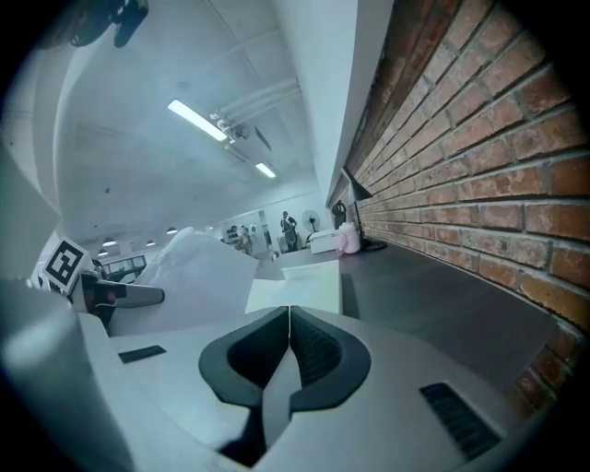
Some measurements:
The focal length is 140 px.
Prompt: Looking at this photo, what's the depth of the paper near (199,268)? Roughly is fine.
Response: Around 235 mm.

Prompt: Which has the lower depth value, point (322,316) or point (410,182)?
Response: Point (322,316).

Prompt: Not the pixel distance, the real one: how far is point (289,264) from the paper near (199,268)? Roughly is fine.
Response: Around 675 mm.

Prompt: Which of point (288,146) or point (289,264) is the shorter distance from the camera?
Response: Point (289,264).

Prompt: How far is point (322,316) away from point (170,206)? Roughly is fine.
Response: Around 5685 mm.

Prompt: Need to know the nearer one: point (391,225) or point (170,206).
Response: Point (391,225).

